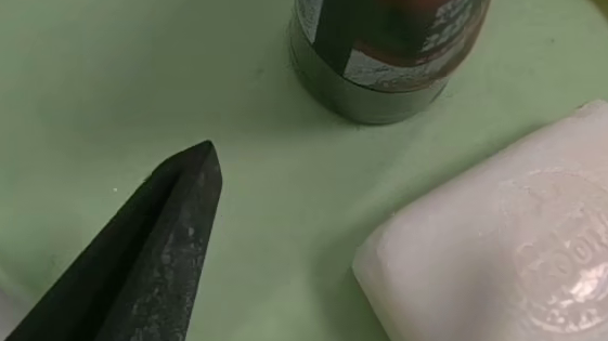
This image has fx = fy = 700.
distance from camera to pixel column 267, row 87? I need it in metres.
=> 0.198 metres.
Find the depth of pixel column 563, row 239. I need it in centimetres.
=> 16.4 centimetres.
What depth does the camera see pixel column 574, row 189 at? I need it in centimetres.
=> 16.9 centimetres.
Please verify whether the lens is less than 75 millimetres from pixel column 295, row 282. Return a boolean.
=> False
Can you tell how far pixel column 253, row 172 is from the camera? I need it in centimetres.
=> 19.1 centimetres.
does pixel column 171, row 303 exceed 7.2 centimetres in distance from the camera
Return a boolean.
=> True
